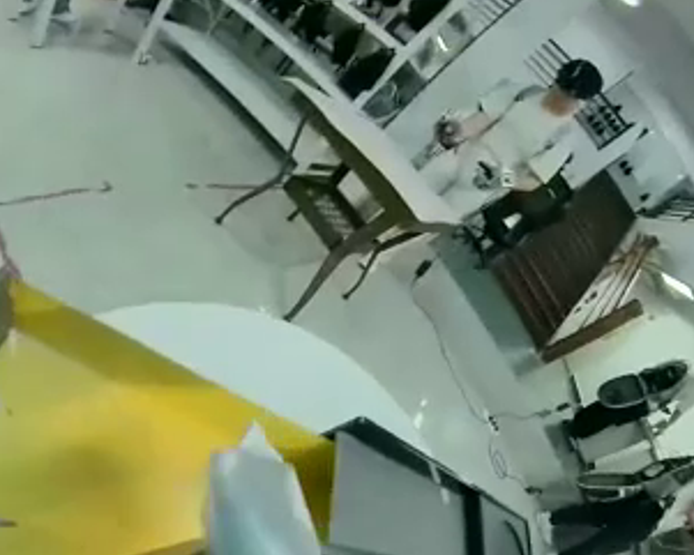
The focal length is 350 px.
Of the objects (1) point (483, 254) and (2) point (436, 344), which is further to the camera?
(1) point (483, 254)

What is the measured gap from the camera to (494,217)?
3.297 meters

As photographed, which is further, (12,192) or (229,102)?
(229,102)

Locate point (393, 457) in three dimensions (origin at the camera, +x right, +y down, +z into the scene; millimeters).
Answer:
(35, 117, 213)

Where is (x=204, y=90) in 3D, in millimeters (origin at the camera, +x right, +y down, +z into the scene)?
(-940, -1381, 2315)

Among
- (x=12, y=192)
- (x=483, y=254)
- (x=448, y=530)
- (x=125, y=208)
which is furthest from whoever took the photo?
(x=483, y=254)

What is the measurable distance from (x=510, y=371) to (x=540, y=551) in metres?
1.369

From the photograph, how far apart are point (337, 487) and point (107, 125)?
6.065 ft

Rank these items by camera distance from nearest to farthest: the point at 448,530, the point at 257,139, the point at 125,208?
the point at 448,530, the point at 125,208, the point at 257,139

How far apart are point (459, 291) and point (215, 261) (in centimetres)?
178.3

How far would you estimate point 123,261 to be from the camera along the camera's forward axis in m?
1.016

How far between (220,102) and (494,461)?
3137 millimetres

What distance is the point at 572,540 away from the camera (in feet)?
7.091

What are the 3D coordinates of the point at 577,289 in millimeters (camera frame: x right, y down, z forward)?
(3132, 23, 4564)

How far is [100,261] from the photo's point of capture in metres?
0.954

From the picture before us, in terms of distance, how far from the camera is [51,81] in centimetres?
133.0

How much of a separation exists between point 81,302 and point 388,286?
1.857 meters

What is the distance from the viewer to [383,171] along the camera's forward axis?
1.094 m

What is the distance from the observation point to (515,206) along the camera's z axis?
319.5cm

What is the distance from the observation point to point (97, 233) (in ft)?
3.311

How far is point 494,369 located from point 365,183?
6.412 ft

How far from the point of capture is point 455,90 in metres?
2.133

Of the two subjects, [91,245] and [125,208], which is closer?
[91,245]
